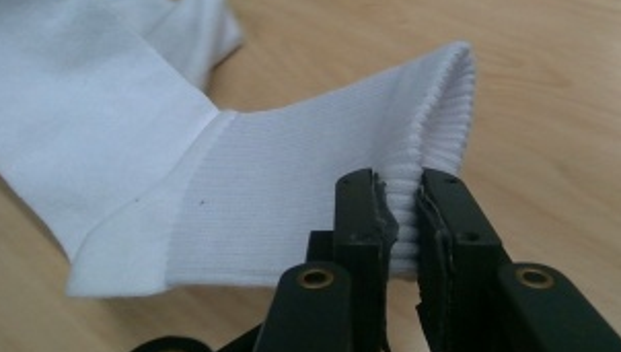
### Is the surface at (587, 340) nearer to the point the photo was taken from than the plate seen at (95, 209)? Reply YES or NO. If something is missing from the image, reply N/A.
N/A

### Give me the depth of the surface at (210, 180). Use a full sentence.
The depth of the surface at (210, 180) is 170 millimetres.

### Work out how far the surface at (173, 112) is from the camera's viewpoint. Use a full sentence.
Relative to the camera, the surface at (173, 112) sits at a depth of 198 millimetres.

